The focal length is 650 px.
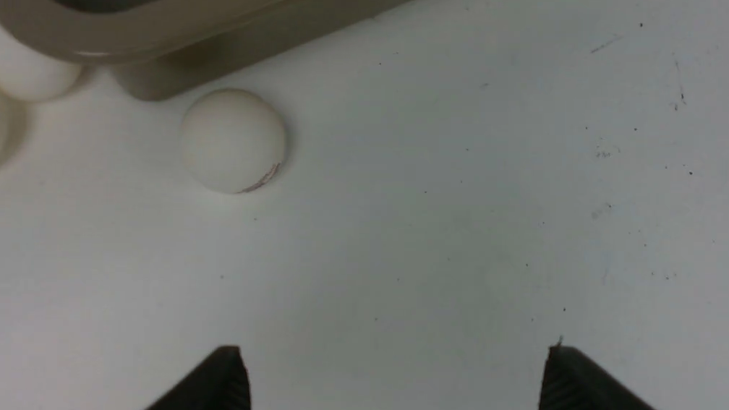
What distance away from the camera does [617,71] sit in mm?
336

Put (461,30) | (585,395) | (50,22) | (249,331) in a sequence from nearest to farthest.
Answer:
(585,395) → (50,22) → (249,331) → (461,30)

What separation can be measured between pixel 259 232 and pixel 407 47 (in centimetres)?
11.9

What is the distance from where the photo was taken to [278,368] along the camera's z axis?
245 mm

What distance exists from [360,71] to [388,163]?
0.157 ft

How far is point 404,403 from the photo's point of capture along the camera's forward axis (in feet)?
0.813

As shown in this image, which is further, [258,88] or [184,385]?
[258,88]

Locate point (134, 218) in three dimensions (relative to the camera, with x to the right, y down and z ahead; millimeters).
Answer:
(-89, 5, 257)

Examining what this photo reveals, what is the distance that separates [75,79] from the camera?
26.4 cm

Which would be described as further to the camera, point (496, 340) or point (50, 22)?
point (496, 340)

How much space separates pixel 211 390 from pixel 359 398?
0.517ft

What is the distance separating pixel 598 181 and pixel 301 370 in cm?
16.5

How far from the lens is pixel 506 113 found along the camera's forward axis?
1.025ft

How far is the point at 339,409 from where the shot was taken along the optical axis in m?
0.243

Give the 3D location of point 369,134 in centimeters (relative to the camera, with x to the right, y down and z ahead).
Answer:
(0.2, -3.2, 29.3)

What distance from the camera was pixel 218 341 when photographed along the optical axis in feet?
0.802

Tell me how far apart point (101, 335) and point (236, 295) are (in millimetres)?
49

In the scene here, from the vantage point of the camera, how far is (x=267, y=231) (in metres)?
0.266

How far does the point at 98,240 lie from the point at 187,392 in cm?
17.3

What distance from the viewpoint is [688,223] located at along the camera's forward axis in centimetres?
30.7

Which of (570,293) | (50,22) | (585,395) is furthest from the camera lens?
(570,293)

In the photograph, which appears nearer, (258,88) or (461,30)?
(258,88)

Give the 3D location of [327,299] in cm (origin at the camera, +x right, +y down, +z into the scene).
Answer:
(-1.5, 3.7, 25.9)
